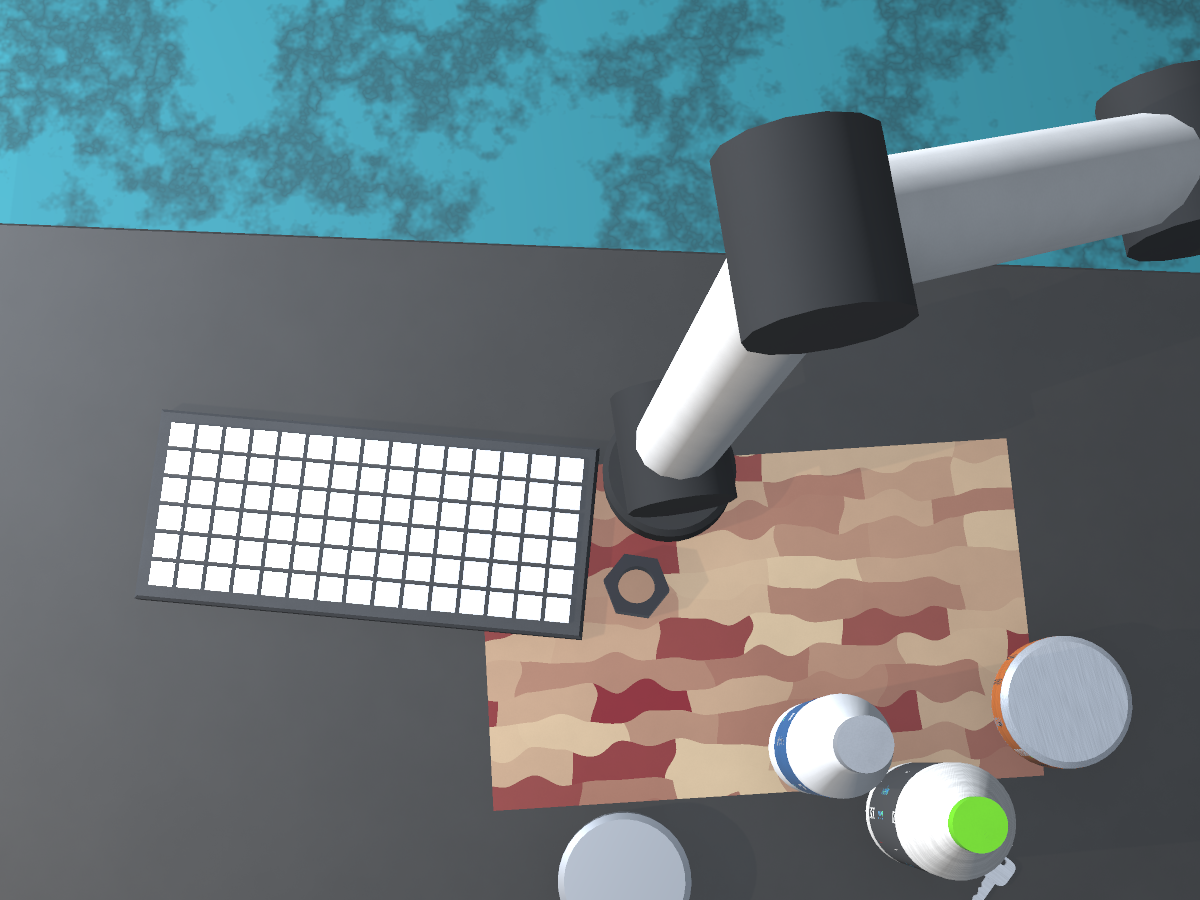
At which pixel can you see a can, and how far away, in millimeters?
(1061,702), 1051 millimeters

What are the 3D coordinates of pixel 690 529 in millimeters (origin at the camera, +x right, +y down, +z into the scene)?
(60, 52, 1077)

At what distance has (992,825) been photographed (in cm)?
88.3

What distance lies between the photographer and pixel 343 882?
1.070 m

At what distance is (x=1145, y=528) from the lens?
1107 mm

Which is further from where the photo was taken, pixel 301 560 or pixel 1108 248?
pixel 1108 248

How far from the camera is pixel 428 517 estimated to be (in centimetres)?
109.6

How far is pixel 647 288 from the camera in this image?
1143 millimetres

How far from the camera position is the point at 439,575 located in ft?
3.573

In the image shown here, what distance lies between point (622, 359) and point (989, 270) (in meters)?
0.265

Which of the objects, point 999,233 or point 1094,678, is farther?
point 1094,678

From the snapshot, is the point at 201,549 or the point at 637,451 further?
the point at 201,549

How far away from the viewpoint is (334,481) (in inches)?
43.38

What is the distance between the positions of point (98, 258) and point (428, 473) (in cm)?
28.6

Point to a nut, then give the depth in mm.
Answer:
[642, 565], 1085 mm

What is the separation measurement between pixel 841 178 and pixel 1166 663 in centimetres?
62.4

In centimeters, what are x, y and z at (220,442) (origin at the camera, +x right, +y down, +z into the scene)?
(-25.8, -0.5, 110.8)

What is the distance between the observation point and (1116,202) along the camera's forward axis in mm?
697

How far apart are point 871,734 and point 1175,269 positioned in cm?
134.1
